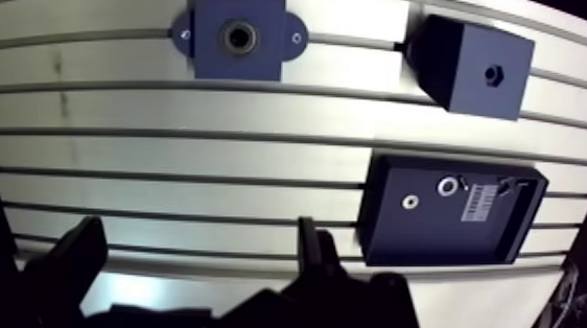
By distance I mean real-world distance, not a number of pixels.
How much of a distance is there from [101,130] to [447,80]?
0.33m

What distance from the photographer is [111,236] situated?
0.43 metres

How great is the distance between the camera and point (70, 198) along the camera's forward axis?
40.7 centimetres

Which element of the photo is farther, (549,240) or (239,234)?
(549,240)

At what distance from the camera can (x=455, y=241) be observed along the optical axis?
456 millimetres

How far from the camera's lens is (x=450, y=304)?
50.7 cm

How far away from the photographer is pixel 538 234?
1.557 ft

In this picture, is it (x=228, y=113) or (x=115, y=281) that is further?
(x=115, y=281)

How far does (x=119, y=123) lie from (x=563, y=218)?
57.2 cm

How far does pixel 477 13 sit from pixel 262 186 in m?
0.28

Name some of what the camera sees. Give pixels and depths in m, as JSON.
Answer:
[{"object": "housing", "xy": [238, 37], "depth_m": 0.322}, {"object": "tray", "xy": [390, 247], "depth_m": 0.451}, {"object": "white label", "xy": [477, 202], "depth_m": 0.432}, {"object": "bearing", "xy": [447, 185], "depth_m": 0.419}]

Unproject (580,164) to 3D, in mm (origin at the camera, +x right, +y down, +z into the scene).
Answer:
(380, -4, 430)

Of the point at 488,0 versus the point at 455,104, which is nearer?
the point at 455,104

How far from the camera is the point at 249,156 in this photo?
39.7 cm

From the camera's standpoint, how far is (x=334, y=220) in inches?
17.52

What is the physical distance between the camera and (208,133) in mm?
391

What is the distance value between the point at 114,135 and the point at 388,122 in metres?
0.28

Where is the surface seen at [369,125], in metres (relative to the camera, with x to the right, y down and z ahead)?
(0.075, -0.038, 0.390)
